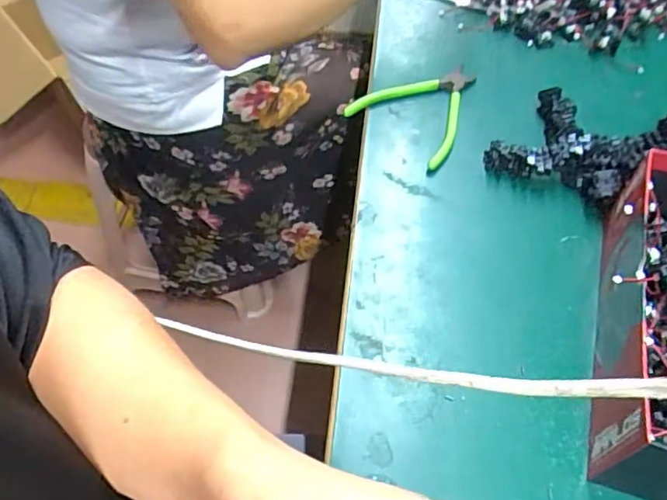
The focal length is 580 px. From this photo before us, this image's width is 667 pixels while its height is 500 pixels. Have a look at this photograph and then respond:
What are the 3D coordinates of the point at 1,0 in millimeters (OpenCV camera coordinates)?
(-784, -591, 1371)

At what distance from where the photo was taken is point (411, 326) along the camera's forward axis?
0.456 meters

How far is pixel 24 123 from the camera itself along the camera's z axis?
1.461 meters

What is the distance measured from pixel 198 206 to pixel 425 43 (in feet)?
1.591

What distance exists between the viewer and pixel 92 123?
2.843ft

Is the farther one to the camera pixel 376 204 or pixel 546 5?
pixel 546 5

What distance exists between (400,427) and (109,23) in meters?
0.581

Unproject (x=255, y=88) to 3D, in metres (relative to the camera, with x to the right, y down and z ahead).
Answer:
(-0.106, -0.219, 0.782)

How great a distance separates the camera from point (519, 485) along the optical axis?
15.27 inches

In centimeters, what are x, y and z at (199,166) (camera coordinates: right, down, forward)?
(-20.3, -12.6, 87.5)

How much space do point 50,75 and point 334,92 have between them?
2.914 ft

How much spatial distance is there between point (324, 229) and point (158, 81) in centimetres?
40.2

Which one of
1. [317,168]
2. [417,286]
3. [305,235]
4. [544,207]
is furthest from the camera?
[305,235]

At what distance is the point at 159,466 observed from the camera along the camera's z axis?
0.279 meters

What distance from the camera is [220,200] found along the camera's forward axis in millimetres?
951

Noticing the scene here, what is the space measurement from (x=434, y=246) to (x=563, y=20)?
0.333m

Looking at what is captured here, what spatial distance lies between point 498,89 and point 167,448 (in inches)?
18.97

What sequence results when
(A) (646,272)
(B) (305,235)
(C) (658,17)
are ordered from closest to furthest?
(A) (646,272) → (C) (658,17) → (B) (305,235)

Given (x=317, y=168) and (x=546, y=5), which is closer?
(x=546, y=5)

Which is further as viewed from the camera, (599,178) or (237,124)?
(237,124)

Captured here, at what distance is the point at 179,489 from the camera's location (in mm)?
270

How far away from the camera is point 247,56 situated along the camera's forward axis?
0.582 metres

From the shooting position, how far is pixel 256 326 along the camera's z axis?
1.236 m
